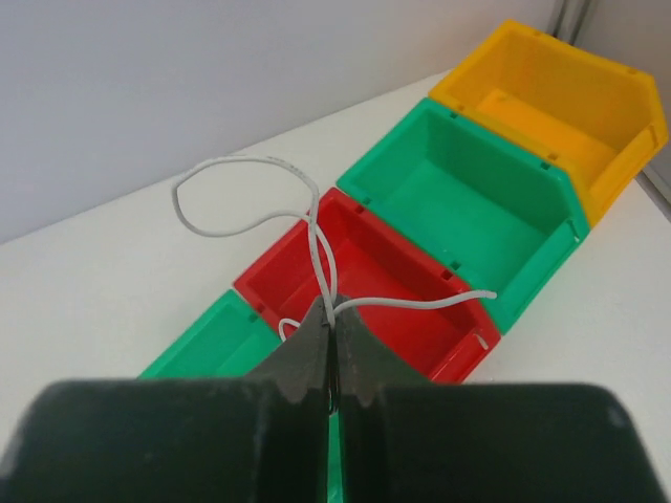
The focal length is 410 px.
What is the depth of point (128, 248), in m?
0.46
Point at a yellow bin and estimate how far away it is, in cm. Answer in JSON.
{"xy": [583, 110], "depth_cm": 38.6}
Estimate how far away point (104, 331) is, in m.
0.42
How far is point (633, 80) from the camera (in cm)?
33.9
